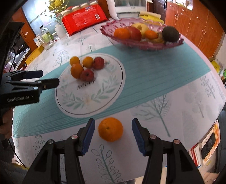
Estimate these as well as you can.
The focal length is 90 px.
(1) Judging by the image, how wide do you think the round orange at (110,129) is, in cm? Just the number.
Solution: 4.0
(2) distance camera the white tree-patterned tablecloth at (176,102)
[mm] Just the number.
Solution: 152
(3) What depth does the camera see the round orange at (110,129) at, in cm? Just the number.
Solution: 11.9
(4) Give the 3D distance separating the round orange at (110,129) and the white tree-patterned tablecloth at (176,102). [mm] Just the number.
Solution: 151
